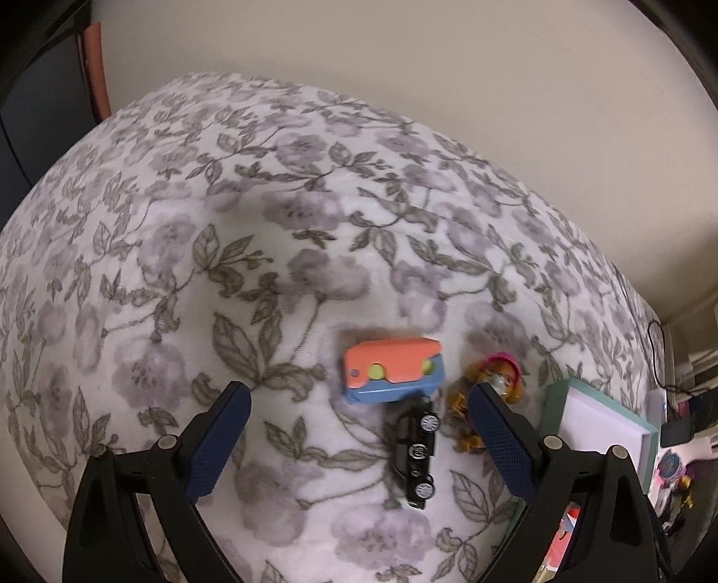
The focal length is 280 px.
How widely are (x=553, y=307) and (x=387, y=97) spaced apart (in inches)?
15.68

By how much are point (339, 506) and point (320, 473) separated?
27mm

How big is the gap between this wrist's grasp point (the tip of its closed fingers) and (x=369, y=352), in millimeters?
47

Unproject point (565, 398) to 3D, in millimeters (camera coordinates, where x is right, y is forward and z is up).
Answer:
(175, 175, -76)

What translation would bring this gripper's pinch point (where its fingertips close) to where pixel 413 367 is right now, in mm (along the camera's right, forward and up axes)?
(37, 47, -5)

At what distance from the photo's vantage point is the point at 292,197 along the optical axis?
232 millimetres

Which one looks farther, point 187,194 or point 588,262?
point 588,262

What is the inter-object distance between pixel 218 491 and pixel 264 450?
0.047 m

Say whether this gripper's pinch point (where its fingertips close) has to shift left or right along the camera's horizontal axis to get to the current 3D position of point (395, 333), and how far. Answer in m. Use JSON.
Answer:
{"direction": "right", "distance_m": 0.028}

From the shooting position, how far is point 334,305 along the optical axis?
207 millimetres

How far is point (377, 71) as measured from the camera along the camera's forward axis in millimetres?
323

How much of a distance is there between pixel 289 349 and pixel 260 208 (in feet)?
0.422

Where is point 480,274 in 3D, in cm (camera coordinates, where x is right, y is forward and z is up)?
(11.6, 24.3, 3.2)

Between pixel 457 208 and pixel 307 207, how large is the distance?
0.543 feet

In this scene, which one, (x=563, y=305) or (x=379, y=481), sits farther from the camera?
(x=563, y=305)

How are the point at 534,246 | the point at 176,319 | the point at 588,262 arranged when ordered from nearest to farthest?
the point at 176,319 → the point at 534,246 → the point at 588,262

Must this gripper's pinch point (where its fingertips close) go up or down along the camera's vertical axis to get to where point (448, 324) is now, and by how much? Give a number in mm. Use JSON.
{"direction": "up", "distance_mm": 22}

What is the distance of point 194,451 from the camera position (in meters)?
0.063

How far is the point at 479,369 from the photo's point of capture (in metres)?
0.191

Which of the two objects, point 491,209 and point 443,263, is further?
point 491,209

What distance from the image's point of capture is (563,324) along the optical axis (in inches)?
9.60

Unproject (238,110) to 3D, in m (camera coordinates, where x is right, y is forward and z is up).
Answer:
(-0.178, 0.305, 0.296)

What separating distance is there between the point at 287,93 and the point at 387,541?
581 mm

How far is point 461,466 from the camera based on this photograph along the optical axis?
172 mm

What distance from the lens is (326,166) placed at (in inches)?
10.72

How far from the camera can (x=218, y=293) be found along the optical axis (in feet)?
0.634

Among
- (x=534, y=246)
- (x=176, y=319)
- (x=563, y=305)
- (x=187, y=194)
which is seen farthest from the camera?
(x=534, y=246)
